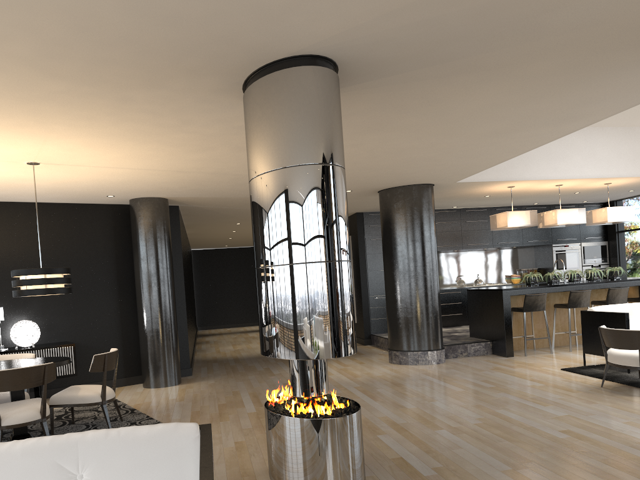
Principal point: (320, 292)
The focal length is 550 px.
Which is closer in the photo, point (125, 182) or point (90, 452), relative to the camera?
point (90, 452)

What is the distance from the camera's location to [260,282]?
3667 mm

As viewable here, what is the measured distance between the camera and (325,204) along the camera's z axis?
335cm

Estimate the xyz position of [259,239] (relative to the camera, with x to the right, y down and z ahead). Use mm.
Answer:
(-395, -349, 3618)

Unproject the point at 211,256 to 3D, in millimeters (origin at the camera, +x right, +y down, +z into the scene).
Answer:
(-3684, -1233, 18743)

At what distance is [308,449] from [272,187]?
164 cm

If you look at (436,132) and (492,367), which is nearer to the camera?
(436,132)

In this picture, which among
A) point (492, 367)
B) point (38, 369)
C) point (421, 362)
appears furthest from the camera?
point (421, 362)

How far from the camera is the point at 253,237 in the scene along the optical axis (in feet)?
12.3

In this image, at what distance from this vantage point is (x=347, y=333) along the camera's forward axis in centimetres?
343

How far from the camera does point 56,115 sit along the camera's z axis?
413 centimetres

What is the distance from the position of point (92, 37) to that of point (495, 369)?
6.42m

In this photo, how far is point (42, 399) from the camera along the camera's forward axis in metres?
4.90

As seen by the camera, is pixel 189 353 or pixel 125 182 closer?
pixel 125 182

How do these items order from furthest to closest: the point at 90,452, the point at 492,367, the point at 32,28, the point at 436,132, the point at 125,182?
the point at 492,367 → the point at 125,182 → the point at 436,132 → the point at 32,28 → the point at 90,452

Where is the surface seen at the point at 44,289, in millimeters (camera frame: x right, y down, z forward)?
(-2635, -36, 5281)

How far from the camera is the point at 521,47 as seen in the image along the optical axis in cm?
343

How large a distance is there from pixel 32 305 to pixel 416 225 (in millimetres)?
5607

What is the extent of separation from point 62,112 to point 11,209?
4132mm

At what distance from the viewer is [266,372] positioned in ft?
28.6

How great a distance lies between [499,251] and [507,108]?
8.39 meters

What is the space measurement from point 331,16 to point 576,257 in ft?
36.3

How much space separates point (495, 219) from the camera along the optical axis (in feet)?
30.3
